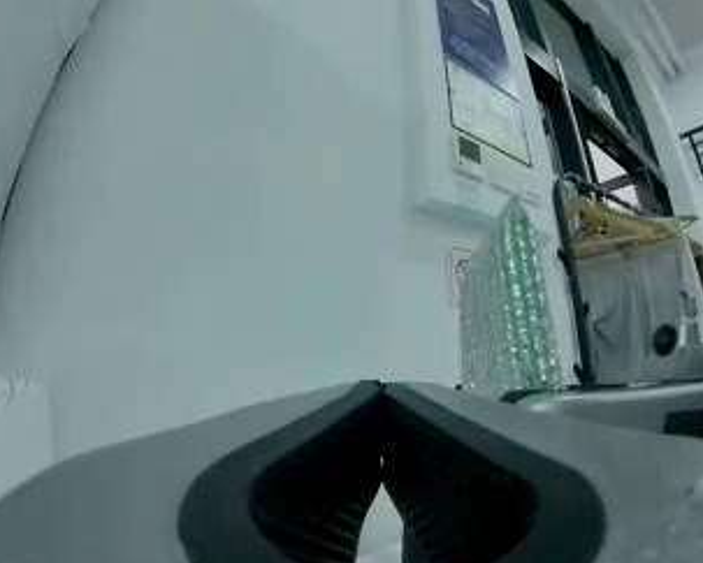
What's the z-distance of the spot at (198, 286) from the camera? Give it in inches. The estimated depth of the spot at (198, 286) from the camera is 16.1 inches.
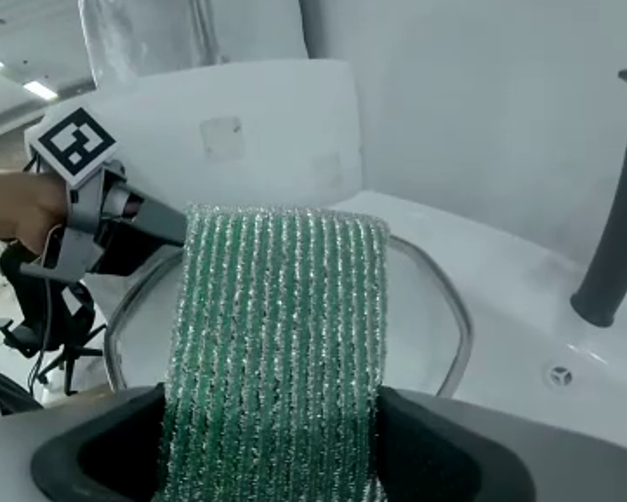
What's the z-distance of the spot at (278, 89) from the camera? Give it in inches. The estimated depth of the spot at (278, 89) from the camera is 14.0 inches.
